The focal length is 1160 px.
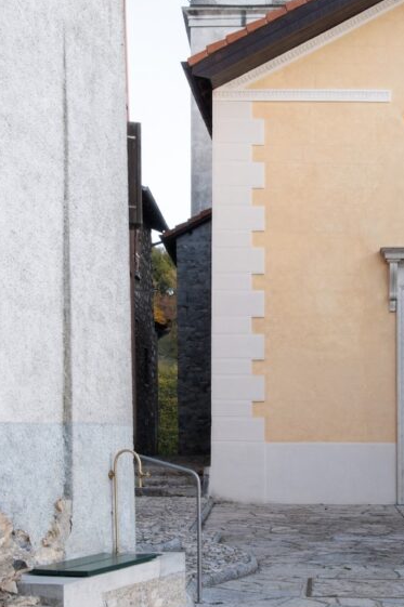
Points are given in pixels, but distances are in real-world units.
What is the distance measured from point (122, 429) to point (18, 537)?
148 cm

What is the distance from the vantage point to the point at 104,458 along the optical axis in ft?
21.8

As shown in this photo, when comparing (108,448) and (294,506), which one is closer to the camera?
(108,448)

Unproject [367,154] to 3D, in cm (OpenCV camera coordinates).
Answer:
(189, -171, 1315)

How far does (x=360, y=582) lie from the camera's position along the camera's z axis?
7.58m

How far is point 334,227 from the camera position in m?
13.1

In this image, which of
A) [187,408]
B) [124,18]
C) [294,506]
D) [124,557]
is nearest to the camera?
[124,557]

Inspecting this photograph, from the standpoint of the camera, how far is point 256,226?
13.1 meters

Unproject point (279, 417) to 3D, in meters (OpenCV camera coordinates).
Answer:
(0.88, 1.27, 13.01)

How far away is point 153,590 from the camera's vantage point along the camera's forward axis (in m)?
6.24

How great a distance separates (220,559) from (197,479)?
6.36ft

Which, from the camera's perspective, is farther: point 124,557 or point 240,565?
point 240,565

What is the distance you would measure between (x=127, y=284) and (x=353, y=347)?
242 inches

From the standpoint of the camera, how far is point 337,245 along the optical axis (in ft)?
42.9

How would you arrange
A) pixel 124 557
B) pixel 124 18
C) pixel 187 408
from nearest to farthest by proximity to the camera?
pixel 124 557, pixel 124 18, pixel 187 408

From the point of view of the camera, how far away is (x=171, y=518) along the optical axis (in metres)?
11.0

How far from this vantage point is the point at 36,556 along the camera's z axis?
5.80m

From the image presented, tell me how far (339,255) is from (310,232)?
43 centimetres

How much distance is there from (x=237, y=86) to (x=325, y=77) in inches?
40.2

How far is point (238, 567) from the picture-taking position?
7.99 m

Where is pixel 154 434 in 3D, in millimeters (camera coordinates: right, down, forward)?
(-881, 2432, 21655)

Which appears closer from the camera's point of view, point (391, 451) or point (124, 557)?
point (124, 557)

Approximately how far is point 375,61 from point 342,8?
78 cm
